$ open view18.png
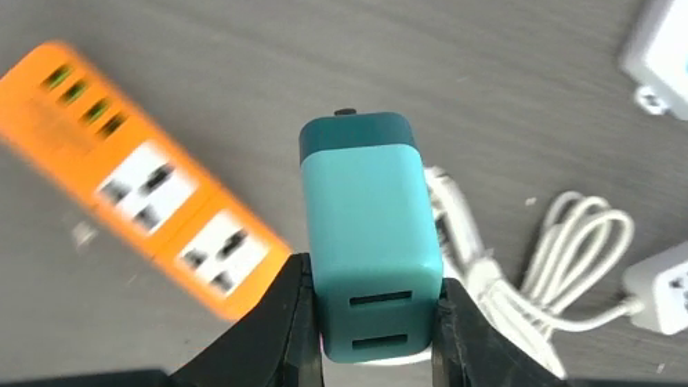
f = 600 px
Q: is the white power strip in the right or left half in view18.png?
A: Right.
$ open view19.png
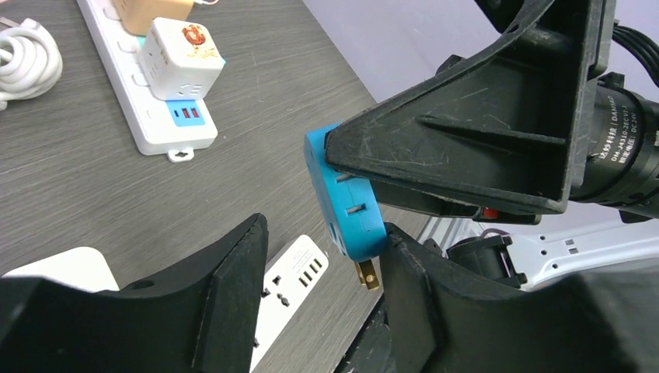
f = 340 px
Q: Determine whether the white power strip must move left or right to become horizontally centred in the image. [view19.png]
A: Right.
